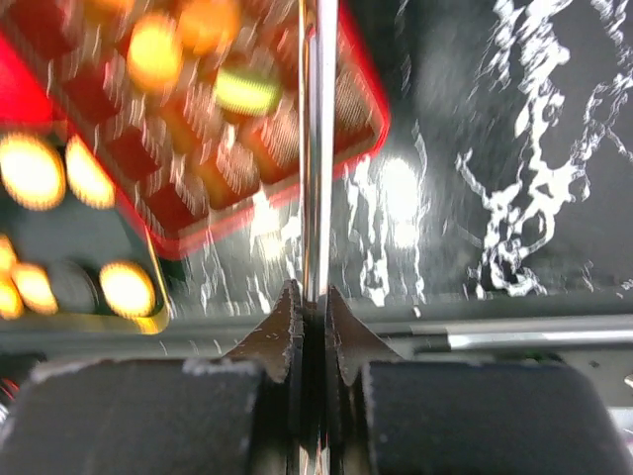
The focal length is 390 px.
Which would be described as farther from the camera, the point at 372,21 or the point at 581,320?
the point at 581,320

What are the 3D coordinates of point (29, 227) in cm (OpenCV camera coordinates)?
(-26.9, -1.3, 35.3)

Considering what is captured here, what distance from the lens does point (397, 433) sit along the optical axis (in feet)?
0.12

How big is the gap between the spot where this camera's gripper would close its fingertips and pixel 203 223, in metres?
0.15

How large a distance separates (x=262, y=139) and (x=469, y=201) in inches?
6.23

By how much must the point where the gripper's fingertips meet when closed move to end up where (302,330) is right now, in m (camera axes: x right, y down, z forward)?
(-0.003, 0.003, -0.053)

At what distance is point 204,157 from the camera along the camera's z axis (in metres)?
0.28

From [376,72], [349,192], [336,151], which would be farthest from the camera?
[349,192]

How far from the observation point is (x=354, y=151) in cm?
23.1

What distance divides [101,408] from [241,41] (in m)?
0.24

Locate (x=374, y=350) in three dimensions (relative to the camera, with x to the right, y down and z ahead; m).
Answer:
(0.012, 0.024, 0.084)

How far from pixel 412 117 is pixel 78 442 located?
0.27 m

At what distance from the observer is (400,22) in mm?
242

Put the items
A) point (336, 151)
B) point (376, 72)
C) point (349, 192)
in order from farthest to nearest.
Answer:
point (349, 192) → point (376, 72) → point (336, 151)

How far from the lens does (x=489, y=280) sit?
1.037ft

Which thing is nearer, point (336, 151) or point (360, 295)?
point (336, 151)

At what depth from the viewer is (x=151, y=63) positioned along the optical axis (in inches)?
9.50

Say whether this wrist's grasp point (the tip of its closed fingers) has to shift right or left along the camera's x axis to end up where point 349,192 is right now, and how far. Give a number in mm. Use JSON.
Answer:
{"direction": "right", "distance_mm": 24}

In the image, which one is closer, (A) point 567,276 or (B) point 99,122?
(B) point 99,122

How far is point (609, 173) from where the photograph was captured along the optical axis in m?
0.27

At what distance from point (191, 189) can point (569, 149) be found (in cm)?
26.7

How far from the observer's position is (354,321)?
4.06 inches

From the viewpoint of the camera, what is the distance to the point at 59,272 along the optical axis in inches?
14.10

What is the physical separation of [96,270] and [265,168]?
0.21m

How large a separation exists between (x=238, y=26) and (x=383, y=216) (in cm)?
16.4

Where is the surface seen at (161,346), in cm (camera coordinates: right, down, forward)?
(-16.7, 11.1, 40.6)

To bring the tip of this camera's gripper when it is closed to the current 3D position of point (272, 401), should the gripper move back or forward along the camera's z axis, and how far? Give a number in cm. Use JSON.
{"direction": "back", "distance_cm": 9.6}
